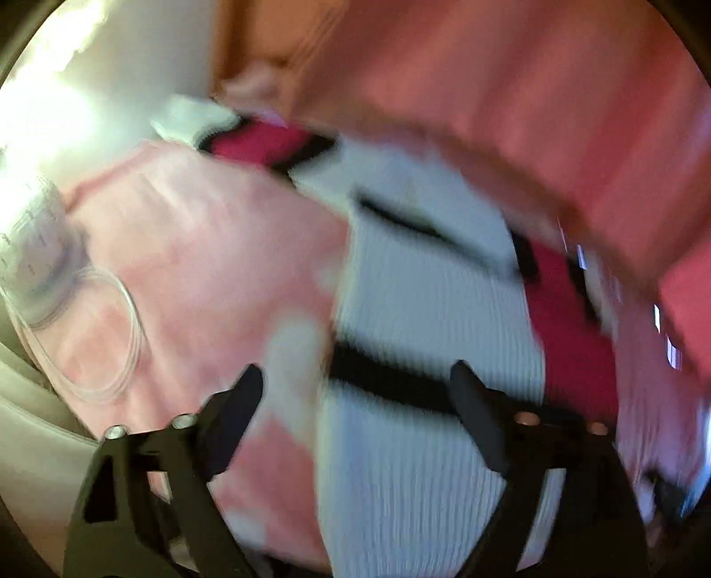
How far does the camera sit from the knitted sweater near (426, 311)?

The depth at the knitted sweater near (426, 311) is 25 centimetres.

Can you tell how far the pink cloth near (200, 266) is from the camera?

The depth at the pink cloth near (200, 266) is 22 centimetres.

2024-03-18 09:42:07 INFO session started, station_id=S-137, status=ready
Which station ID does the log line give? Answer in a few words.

S-137

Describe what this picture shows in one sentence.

A pale knitted sweater with black and dark red stripes lies on pink fabric in front of a gripper, with a pale translucent object and a looped cord on the left.

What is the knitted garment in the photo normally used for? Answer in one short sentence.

It is worn on the upper body to keep warm.

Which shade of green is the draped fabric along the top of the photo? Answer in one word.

Pink

